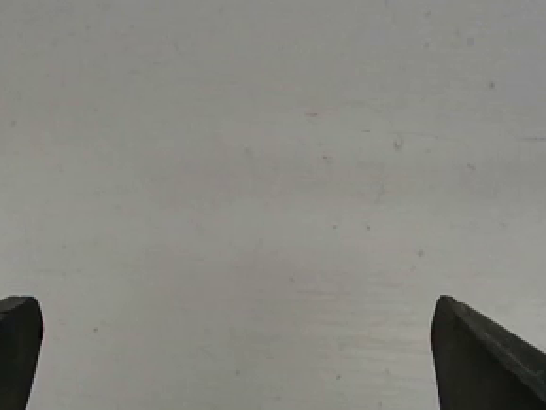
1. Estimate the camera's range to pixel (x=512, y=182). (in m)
approx. 0.305 m
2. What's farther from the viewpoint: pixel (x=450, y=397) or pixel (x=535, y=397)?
pixel (x=450, y=397)
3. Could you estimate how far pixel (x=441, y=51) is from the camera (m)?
approx. 0.329 m
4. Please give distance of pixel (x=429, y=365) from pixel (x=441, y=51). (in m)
approx. 0.137 m
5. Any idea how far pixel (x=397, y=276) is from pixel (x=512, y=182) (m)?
approx. 0.062 m
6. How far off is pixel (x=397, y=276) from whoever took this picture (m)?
approx. 0.301 m
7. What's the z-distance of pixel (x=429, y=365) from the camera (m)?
approx. 0.287 m
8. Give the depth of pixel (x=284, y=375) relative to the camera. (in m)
approx. 0.296 m
